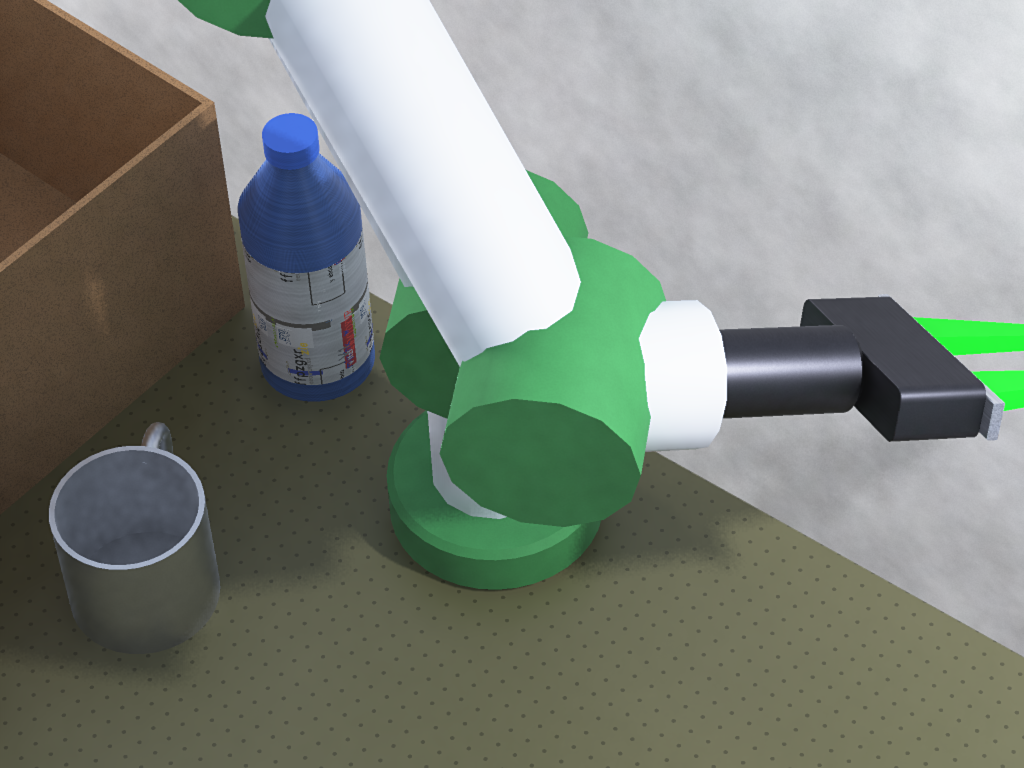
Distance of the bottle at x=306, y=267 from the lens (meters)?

1.57

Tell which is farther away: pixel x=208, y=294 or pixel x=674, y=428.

pixel x=208, y=294

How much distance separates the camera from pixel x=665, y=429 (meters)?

1.31

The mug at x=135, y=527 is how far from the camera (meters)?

1.59

